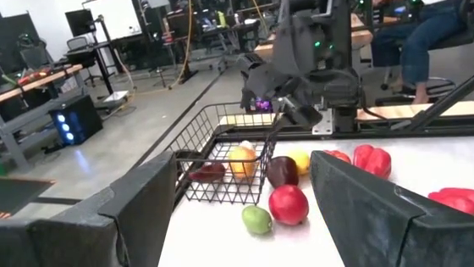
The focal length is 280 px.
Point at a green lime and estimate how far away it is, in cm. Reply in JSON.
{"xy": [255, 215], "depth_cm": 47.5}
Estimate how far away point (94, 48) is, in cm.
356.0
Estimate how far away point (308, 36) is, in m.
0.35
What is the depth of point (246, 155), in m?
0.62
